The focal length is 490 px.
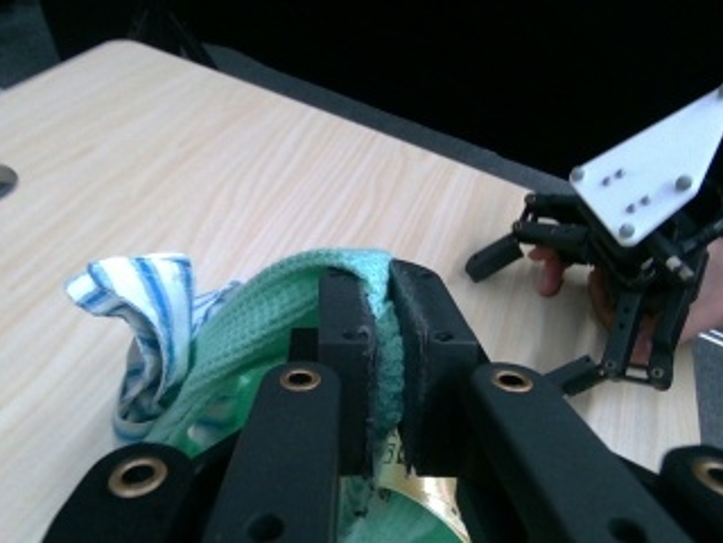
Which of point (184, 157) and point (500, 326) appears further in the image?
point (184, 157)

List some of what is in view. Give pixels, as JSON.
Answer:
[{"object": "teal cloth", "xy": [272, 329]}, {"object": "blue-and-white striped cloth", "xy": [141, 292]}]

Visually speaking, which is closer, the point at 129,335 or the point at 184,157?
the point at 129,335

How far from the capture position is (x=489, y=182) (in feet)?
1.494

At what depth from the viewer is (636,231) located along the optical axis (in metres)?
0.246

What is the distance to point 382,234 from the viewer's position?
38.4 centimetres

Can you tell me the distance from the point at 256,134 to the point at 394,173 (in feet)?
0.424

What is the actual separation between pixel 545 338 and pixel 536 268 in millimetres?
67

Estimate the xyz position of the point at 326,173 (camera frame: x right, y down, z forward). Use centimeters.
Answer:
(-3.1, -8.5, 42.2)

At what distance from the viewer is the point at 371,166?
17.31 inches

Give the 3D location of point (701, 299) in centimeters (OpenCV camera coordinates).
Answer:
(20.2, 1.7, 30.3)

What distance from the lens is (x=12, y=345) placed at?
10.46 inches

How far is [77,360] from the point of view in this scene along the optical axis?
10.54 inches

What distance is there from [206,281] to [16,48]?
1.870 meters

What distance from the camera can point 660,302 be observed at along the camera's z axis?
0.287 m

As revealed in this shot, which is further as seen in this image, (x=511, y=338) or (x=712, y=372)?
(x=712, y=372)

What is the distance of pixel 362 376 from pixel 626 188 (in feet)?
0.759

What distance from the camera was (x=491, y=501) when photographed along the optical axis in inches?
2.74
